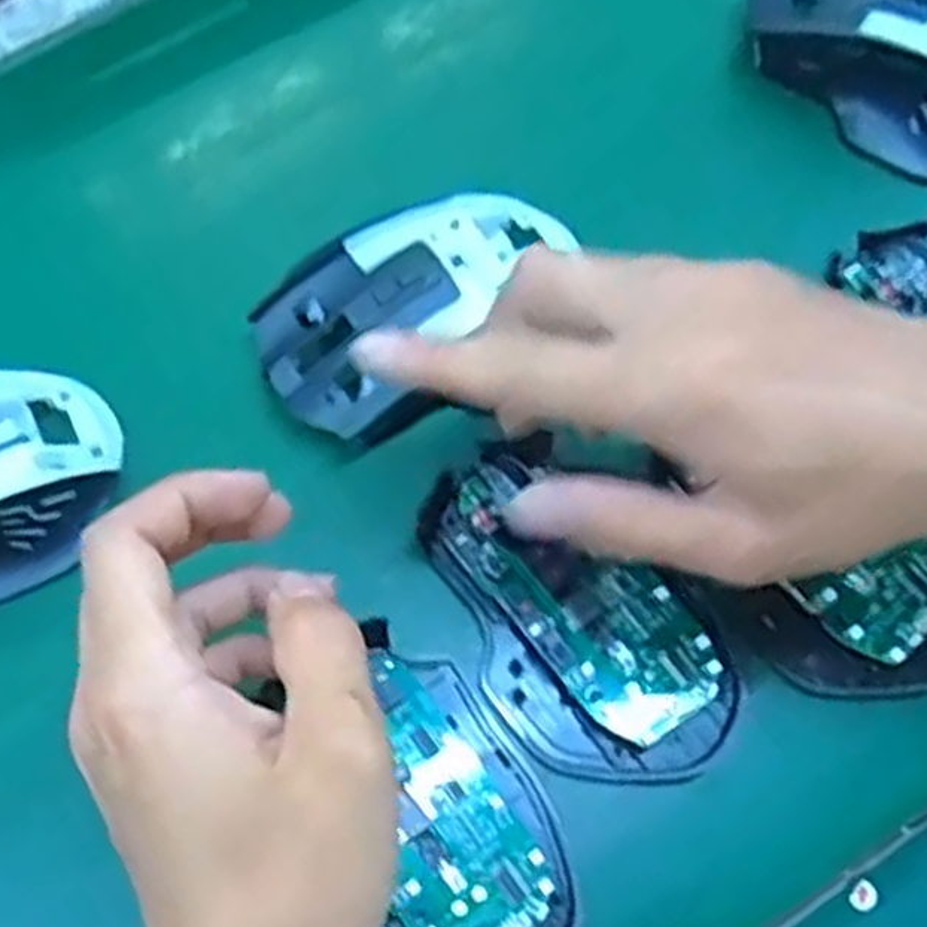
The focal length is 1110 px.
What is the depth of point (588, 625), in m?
0.337
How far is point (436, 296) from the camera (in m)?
0.348
